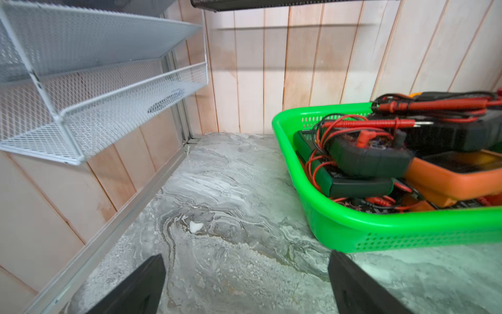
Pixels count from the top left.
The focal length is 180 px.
How far away along the pointing direction is the green basket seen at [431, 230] from the gripper fingertips?
3.4 cm.
From the jaws, how far left or right is the orange multimeter seen at [452, 177]?
Right by 19.8 cm.
In which lateral direction, left or right, does the green basket sit relative to the gripper?
Right.
What's the camera's distance to the orange multimeter seen at [452, 177]?
16.8 cm.
